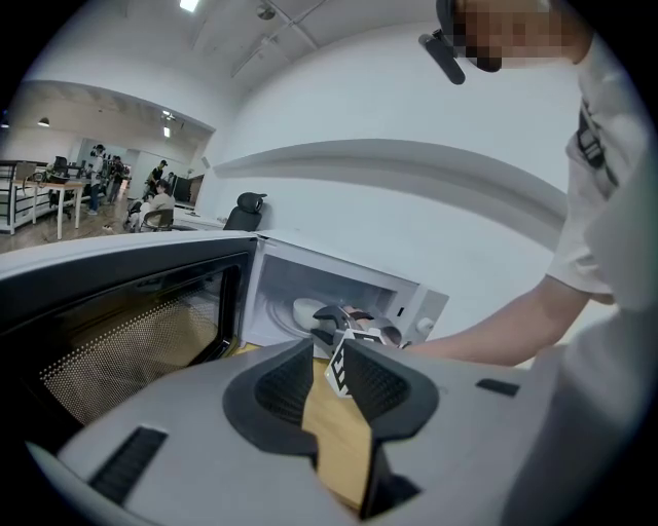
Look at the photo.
30 in — is the spot at pixel (458, 280) closer than that to the camera? Yes or no? -> Yes.
what depth is the bowl at pixel (306, 307) at -> 14.7 in.
how far the bowl at pixel (306, 307) from the spot at pixel (390, 315) -> 7.9 in.
Which object, the spot at pixel (220, 205) or the spot at pixel (316, 140), has more distance to the camera? -> The spot at pixel (220, 205).
